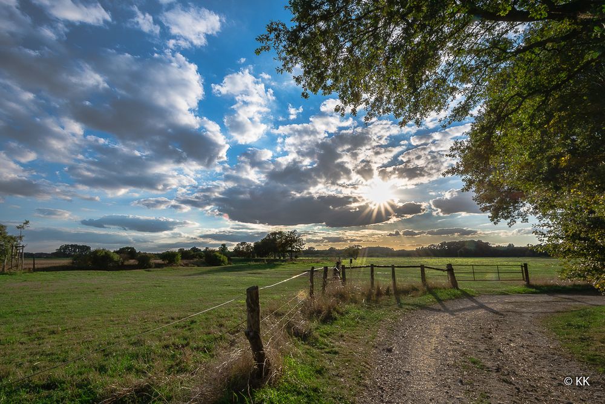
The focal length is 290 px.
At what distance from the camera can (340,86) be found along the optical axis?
9648 mm

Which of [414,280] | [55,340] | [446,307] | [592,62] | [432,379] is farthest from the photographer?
[414,280]

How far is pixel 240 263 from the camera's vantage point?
60.7 meters

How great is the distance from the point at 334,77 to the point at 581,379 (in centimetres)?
922

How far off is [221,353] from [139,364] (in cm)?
228

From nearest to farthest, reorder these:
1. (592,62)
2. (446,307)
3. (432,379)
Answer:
(432,379) < (592,62) < (446,307)

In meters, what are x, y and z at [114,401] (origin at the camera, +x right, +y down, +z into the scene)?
(-3.03, 3.21, 4.69)

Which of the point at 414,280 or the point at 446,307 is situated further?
the point at 414,280

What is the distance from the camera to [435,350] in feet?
23.3

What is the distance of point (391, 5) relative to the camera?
23.3 ft

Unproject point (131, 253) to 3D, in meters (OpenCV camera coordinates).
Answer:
(-28.96, 8.71, 49.41)

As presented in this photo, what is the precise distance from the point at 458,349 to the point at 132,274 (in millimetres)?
40326

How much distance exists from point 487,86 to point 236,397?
10260mm

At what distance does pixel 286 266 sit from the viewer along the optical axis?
5341 cm

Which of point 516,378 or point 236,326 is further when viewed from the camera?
point 236,326

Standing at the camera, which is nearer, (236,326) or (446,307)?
(236,326)

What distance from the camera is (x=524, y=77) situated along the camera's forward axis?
7.69 metres

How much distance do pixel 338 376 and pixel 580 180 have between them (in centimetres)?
1013

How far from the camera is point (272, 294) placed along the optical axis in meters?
16.9

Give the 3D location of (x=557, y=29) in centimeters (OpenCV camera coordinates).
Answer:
(665, -448, 760)

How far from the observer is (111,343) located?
7902 millimetres

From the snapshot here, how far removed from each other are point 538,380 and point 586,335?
3995mm

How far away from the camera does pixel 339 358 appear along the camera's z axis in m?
6.42
